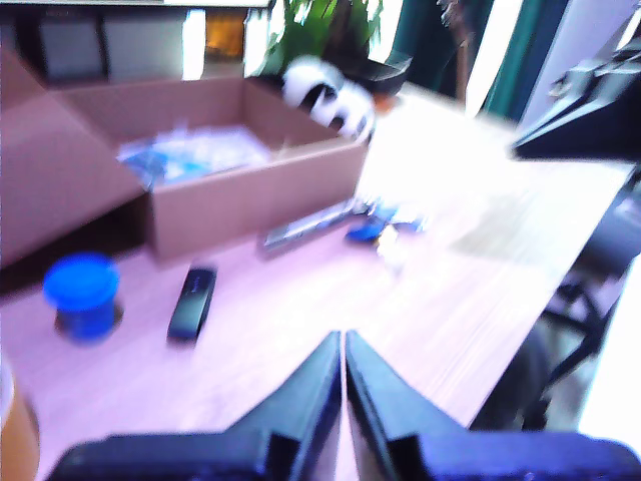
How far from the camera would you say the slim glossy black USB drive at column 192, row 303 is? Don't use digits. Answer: two hundred eighty-three millimetres
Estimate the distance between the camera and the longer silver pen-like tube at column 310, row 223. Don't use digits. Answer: three hundred seventy-five millimetres
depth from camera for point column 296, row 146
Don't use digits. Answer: four hundred ninety-three millimetres
